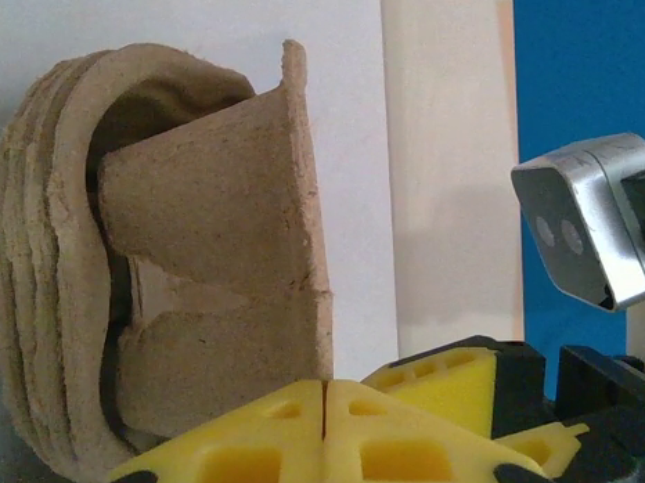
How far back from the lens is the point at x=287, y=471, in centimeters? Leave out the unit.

6.5

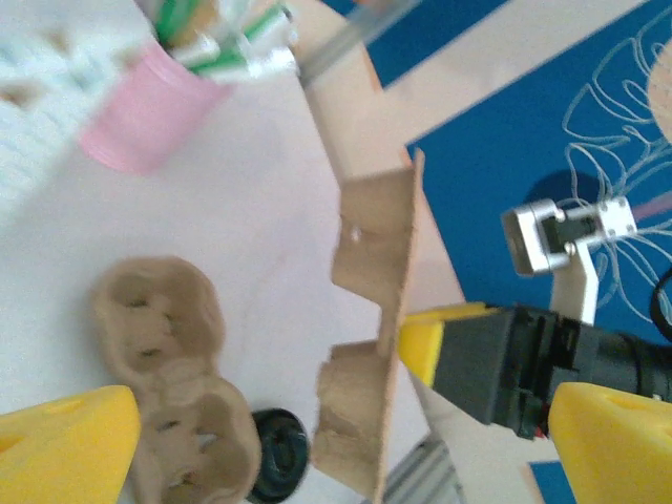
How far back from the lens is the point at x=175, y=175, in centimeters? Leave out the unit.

47.8

